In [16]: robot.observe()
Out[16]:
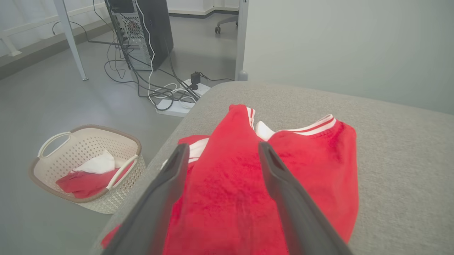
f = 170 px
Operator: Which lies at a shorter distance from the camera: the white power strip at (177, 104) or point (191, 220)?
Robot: Point (191, 220)
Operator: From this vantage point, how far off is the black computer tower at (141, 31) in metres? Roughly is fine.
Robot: 1.05 m
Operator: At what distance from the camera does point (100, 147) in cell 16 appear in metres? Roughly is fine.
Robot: 0.69 m
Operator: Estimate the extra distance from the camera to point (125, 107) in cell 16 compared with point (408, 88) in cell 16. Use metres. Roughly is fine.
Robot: 0.45 m
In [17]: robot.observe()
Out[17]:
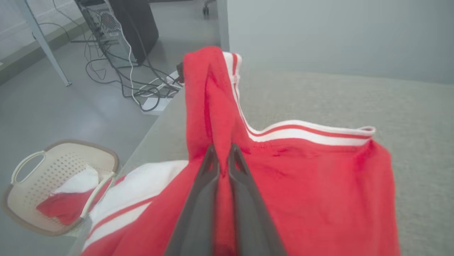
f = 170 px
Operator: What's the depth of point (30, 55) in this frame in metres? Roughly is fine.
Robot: 1.23 m
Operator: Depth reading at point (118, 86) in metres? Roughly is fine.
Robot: 1.04 m
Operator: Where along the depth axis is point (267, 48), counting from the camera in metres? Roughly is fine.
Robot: 0.54 m
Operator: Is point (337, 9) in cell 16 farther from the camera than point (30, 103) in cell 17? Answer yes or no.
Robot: No
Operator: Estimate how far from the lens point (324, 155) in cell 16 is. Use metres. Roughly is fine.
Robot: 0.19 m
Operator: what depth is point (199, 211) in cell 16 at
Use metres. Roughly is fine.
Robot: 0.13 m
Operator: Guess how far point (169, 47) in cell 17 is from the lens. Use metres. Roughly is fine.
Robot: 1.43 m
